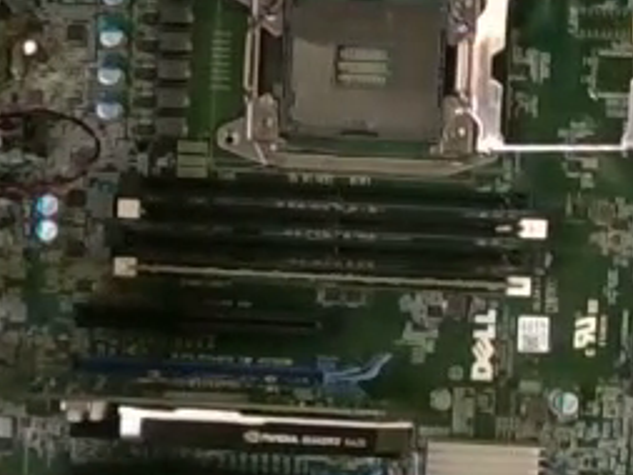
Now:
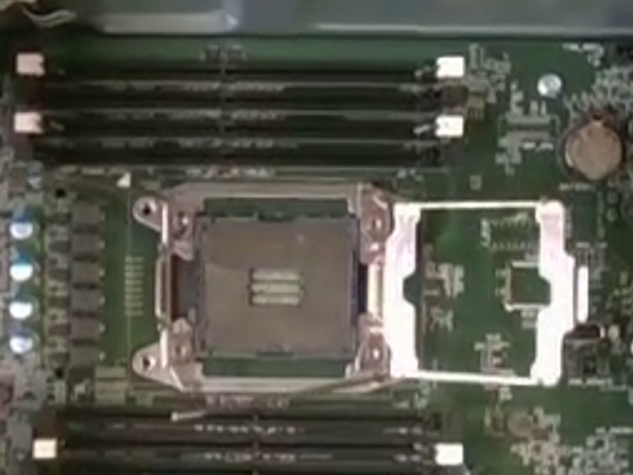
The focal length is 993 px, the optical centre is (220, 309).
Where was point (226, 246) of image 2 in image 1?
[315, 22]
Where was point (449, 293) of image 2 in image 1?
[534, 79]
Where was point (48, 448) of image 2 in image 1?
[132, 208]
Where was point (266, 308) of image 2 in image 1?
[352, 87]
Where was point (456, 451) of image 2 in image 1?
[541, 226]
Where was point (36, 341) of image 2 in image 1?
[121, 110]
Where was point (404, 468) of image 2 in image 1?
[484, 251]
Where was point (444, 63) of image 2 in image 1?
out of view
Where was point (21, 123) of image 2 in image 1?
out of view
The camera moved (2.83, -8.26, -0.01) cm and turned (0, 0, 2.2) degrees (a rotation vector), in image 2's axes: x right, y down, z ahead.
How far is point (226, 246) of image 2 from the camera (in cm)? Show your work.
Same point in image 1: (315, 22)
Lens distortion: small
Without the rotation = (315, 22) rotated by (0, 0, -2.2) degrees = (304, 19)
Shift in y = 19 − 246 = -227 px
Pixels from centre = 19 − 309 = -290 px
Depth = (focal length × move down − pixels from centre × move ahead) / shift = (993 × (-8.26) − (-290) × (-0.01)) / (-227) = (-8202.18 − 2.9) / (-227) = -8205.08 / (-227) = 36.1 cm
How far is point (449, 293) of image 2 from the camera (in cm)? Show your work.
Same point in image 1: (534, 79)
Lens distortion: small
Without the rotation = (534, 79) rotated by (0, 0, -2.2) degrees = (525, 67)
Shift in y = 67 − 293 = -226 px
Pixels from centre = 67 − 309 = -242 px
Depth = (focal length × move down − pixels from centre × move ahead) / shift = (993 × (-8.26) − (-242) × (-0.01)) / (-226) = (-8202.18 − 2.42) / (-226) = -8204.6 / (-226) = 36.3 cm
